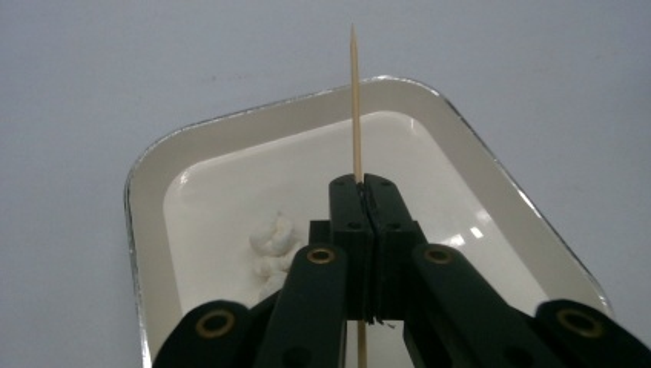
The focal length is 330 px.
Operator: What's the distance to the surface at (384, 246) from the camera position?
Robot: About 7.7 centimeters.
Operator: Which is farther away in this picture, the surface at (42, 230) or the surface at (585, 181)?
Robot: The surface at (585, 181).
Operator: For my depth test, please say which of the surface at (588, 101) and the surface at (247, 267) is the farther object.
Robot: The surface at (588, 101).
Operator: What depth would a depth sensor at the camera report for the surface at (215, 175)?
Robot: About 15.5 centimeters.
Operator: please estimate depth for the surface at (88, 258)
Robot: About 13.4 centimeters.
